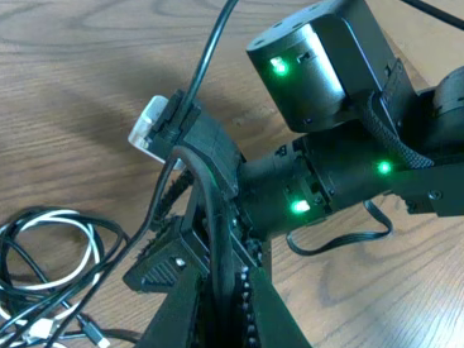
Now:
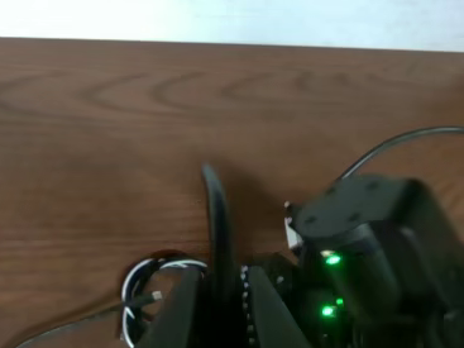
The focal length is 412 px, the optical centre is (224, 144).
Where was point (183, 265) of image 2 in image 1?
[52, 218]
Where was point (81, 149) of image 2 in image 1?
out of view
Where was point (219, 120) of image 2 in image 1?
[70, 55]
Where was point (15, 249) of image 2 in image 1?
out of view
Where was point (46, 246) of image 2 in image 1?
out of view
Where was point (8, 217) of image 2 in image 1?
out of view
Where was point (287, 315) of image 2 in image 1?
on the gripper
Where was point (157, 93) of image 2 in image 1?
out of view
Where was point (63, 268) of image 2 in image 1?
out of view
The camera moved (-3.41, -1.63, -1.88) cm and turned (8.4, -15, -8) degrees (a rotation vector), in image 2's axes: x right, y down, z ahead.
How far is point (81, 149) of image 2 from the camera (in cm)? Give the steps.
In image 1: out of view, so can't triangulate
Estimated depth ~ 47.9 cm
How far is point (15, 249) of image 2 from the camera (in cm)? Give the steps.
In image 1: out of view, so can't triangulate
Estimated depth ~ 39.4 cm
